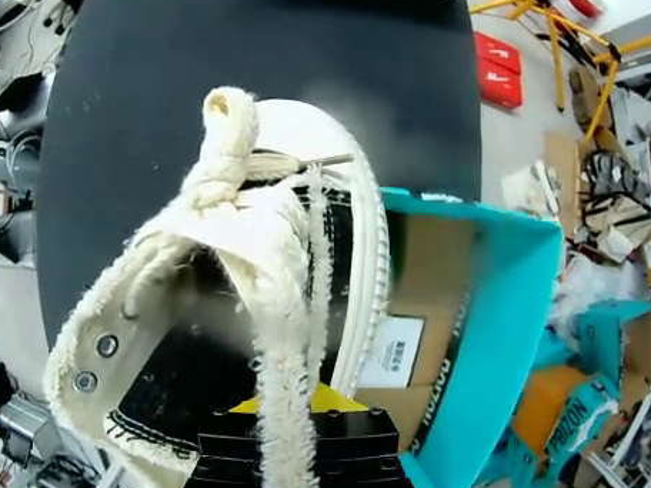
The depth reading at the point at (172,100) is 13.1 inches.
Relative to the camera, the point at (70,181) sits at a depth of 12.7 inches.
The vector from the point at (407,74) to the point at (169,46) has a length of 13.2 inches.
